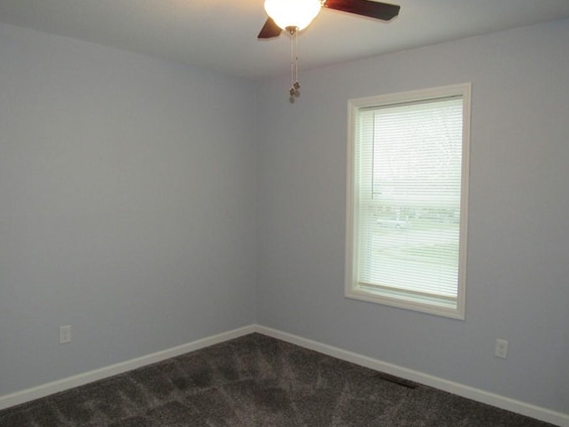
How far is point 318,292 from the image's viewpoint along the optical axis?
3.93 m

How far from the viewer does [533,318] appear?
2775 millimetres

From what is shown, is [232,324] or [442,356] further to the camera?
[232,324]

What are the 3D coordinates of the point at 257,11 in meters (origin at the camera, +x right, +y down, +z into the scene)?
(-0.16, -1.16, 2.60)

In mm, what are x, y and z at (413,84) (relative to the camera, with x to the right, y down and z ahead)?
(941, -943, 3267)

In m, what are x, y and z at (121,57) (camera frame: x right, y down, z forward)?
(-1.22, -1.16, 3.39)

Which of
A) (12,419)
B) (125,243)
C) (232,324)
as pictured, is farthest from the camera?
(232,324)

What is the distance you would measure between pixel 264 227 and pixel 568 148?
8.55 feet

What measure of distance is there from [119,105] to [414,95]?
7.19ft

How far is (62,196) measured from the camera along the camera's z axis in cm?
311

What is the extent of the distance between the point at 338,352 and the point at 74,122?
2.72m

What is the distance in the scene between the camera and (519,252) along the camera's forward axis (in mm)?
2821

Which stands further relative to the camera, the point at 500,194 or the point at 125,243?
the point at 125,243

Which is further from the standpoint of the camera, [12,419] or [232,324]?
[232,324]

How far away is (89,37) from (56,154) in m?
0.83

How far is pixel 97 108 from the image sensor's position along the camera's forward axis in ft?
10.7

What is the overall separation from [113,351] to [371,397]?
1957 mm

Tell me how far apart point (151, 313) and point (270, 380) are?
1.12 m

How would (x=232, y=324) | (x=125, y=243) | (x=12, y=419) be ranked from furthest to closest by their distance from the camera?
(x=232, y=324) → (x=125, y=243) → (x=12, y=419)

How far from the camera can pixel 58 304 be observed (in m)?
3.12

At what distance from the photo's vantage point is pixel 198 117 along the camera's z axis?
391 cm

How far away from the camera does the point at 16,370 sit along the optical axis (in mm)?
2939

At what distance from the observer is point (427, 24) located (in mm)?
2755
